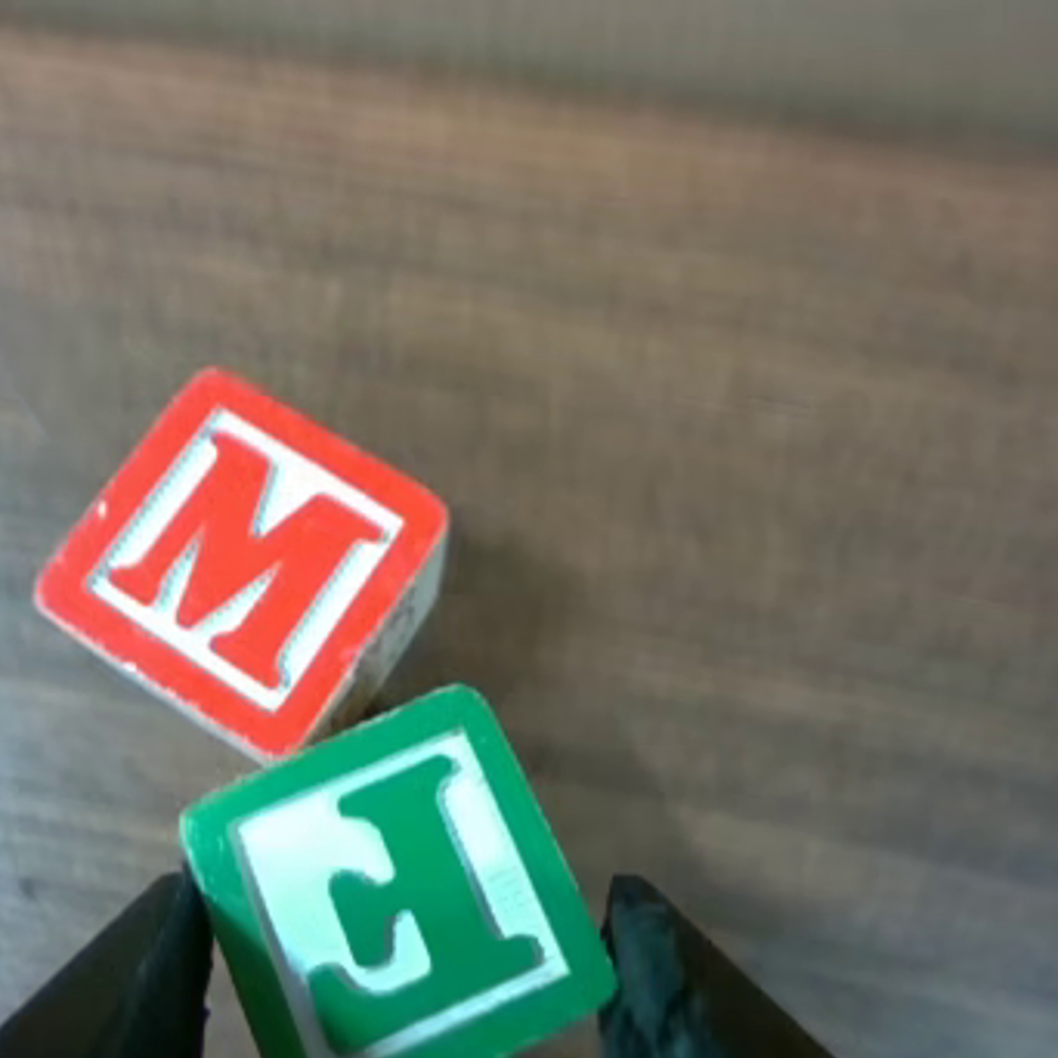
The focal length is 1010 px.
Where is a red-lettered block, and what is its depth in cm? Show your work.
Location: (245, 567)
Endpoints: (166, 695), (340, 439)
Span in the image = √((340 - 166)² + (695 - 439)²) = 310 px
Physical span ≈ 3.0 cm
Depth = focal length × physical span / span in the image = 1010 × 3.0 / 310 = 9.8 cm
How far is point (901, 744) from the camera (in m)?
0.12
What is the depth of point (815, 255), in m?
0.14
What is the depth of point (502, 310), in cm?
13.9
